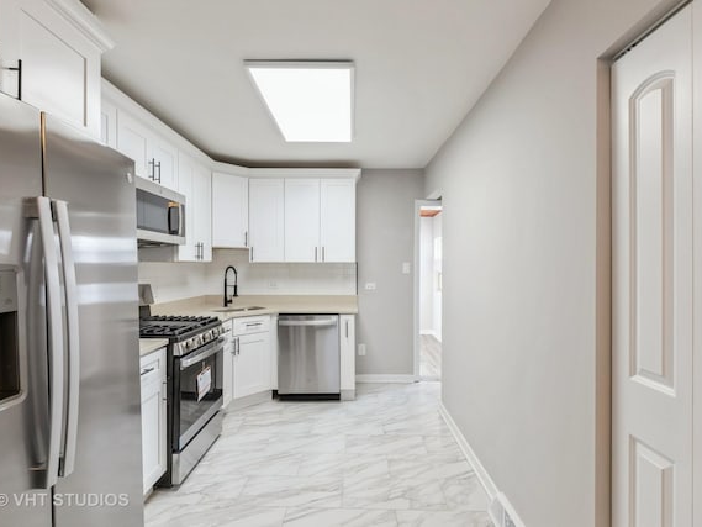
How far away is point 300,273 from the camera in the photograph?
4.64 metres

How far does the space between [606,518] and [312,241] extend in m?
3.48

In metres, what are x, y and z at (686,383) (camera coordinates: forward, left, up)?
(1.05, -0.92, -0.33)

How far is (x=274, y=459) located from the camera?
279 centimetres

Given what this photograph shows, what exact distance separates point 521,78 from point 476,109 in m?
0.72

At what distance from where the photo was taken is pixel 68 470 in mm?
1110

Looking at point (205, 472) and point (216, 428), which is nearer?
point (205, 472)

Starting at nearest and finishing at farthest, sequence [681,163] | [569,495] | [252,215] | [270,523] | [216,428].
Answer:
[681,163] → [569,495] → [270,523] → [216,428] → [252,215]

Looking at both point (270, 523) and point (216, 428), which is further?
point (216, 428)

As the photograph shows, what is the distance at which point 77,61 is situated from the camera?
65.3 inches

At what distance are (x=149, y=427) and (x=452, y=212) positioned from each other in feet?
8.89

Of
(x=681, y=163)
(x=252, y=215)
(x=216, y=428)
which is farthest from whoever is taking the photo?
(x=252, y=215)

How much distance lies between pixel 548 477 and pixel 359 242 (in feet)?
10.9

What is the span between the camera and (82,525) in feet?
3.97

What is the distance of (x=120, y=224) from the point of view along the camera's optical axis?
1454mm

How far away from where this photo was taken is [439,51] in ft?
6.77

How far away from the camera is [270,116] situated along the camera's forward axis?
291 cm

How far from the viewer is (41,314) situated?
1.05 meters

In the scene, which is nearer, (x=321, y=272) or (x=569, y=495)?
(x=569, y=495)

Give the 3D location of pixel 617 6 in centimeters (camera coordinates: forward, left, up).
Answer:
(126, -87, 84)

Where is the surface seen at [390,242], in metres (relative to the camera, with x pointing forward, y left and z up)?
(4.71, -0.48, 0.26)

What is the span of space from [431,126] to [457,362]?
1968 mm

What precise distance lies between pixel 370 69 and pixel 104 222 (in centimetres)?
166
